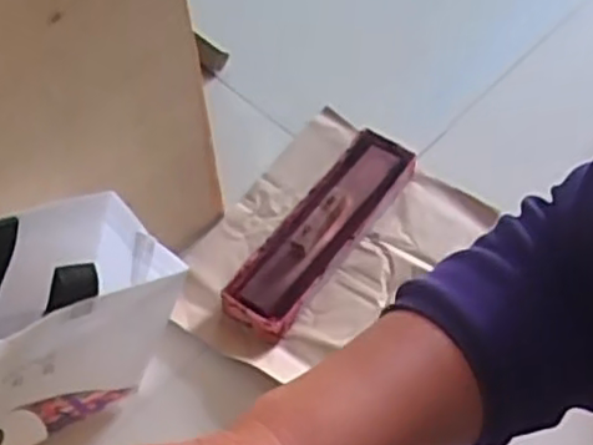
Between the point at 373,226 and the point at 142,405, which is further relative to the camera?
the point at 373,226

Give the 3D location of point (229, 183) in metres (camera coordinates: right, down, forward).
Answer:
(-0.106, -0.058, 1.299)

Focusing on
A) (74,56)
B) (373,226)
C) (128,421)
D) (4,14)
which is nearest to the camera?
(4,14)

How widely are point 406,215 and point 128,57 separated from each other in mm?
428

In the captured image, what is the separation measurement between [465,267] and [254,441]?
13.4cm

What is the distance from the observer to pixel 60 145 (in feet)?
2.33

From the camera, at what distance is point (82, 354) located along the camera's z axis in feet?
2.36

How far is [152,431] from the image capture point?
90.7cm

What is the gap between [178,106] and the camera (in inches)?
32.65

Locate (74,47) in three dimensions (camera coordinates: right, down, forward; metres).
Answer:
(-0.184, -0.142, 0.691)

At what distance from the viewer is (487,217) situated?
3.475 ft

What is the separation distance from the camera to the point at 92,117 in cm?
73.5

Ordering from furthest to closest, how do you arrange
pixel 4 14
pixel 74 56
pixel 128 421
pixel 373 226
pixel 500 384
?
pixel 373 226 → pixel 128 421 → pixel 74 56 → pixel 4 14 → pixel 500 384

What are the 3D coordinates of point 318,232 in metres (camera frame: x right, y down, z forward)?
(0.025, 0.014, 0.950)

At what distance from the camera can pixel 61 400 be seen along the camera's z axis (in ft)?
2.56

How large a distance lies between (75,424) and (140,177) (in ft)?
0.86

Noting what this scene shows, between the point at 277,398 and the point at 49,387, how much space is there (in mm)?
476

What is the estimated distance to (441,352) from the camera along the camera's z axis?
343 mm

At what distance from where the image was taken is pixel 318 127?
42.49 inches

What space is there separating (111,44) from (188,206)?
26.7cm

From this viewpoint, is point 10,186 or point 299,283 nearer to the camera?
point 10,186

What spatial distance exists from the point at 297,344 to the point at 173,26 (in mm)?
370
